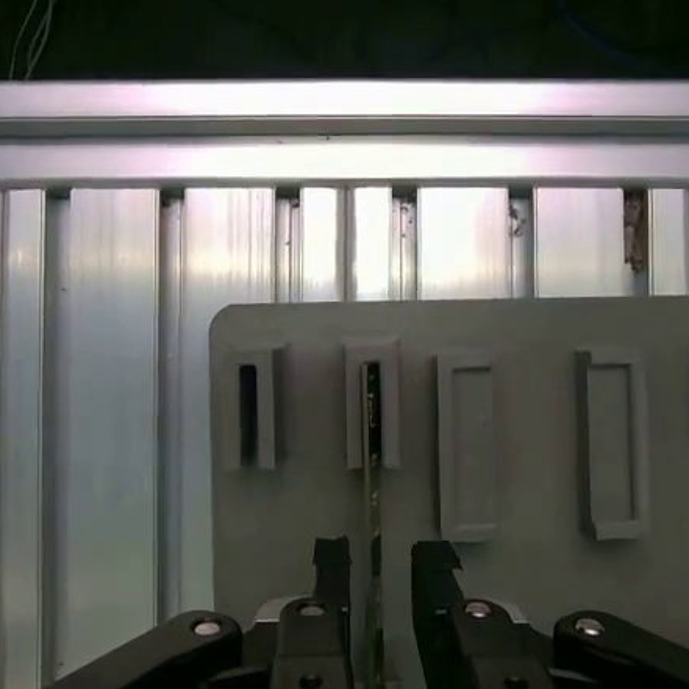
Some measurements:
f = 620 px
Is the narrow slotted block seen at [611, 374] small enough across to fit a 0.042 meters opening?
Yes.

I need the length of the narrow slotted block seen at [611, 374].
0.059 meters.

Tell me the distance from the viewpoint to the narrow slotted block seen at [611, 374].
0.194 meters.

